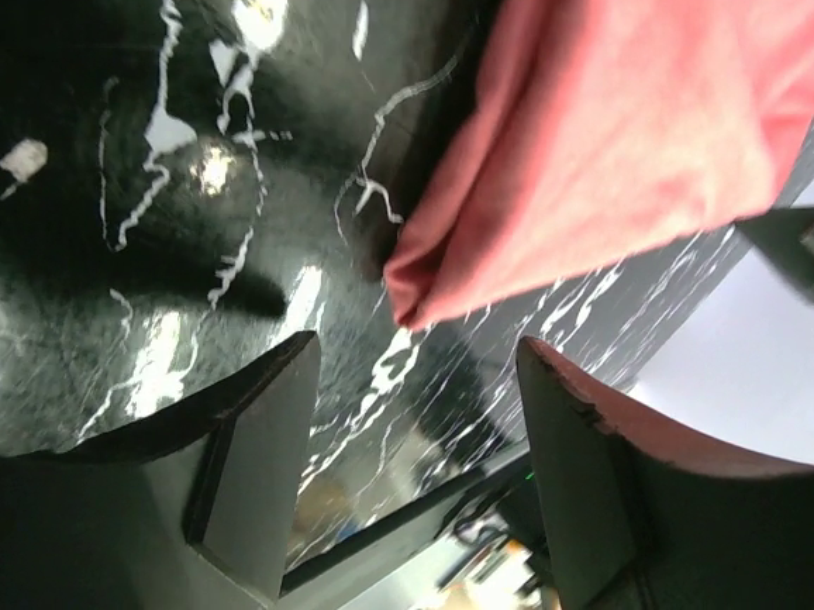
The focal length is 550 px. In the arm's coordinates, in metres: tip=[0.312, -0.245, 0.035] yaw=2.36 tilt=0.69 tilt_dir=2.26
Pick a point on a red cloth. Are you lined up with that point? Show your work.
Red cloth: pixel (658, 71)
Spot straight below the gripper: (361, 286)
Offset right in the image ≈ 0.076 m
Offset up in the image ≈ 0.054 m
Image right, in the arm's axes = (cos(yaw), sin(yaw)) = (cos(2.36), sin(2.36)) = (-0.710, 0.704)
Image up, in the arm's axes = (-sin(yaw), cos(yaw)) = (-0.704, -0.710)
Move = offset right × image right + offset up × image up = 0.076 × (-0.710, 0.704) + 0.054 × (-0.704, -0.710) = (-0.092, 0.015) m
Target = tip + move = (0.312, -0.245) + (-0.092, 0.015) = (0.220, -0.230) m
Length of the move = √((-0.092)² + 0.015²) = 0.093 m
Lined up (within 0.02 m)? 0.093 ≥ 0.02, so no
